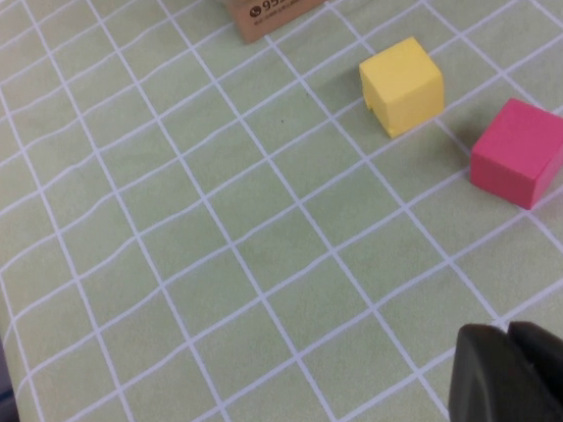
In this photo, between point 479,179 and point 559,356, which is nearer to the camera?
point 559,356

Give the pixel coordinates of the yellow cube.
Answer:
[402,85]

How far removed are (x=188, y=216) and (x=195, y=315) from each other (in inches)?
2.56

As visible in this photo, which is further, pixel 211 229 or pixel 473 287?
pixel 211 229

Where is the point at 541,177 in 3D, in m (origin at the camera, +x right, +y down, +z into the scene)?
(0.126, -0.016, 0.308)

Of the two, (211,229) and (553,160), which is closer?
(553,160)

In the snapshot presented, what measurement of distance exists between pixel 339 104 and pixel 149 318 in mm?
176

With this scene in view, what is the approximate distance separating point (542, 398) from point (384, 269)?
0.819 ft

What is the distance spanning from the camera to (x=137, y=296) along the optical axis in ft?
1.19

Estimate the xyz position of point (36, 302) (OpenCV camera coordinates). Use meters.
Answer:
(-0.152, 0.057, 0.378)

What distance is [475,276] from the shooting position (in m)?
0.32

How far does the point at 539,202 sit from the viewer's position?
13.03 inches

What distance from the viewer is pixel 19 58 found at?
48.9 centimetres

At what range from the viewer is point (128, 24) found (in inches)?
18.74

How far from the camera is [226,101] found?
415 mm

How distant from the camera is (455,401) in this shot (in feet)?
0.37

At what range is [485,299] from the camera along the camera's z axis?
12.37 inches

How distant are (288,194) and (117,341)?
13.1 centimetres
